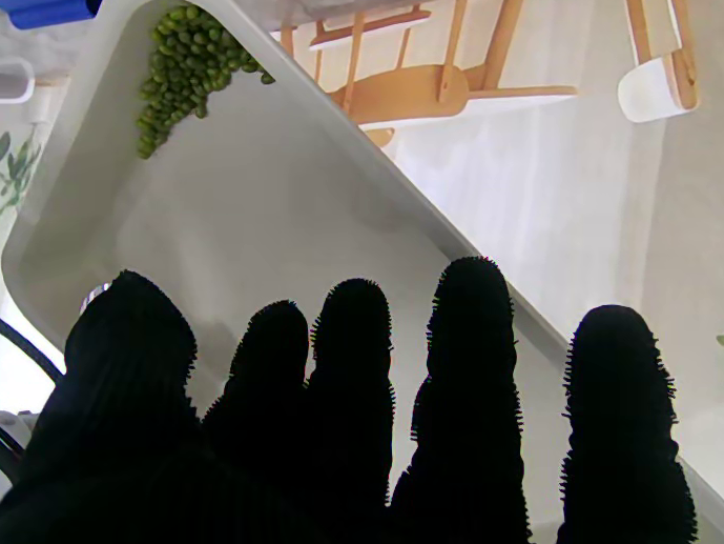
Point column 28, row 296 sits 0.286 metres from the camera.
Seen from the camera, point column 148, row 254 lies at a depth of 0.280 metres.
Point column 43, row 309 appears at a camera distance of 0.288 metres.
Looking through the camera, point column 606, row 289 is about 0.420 metres away.
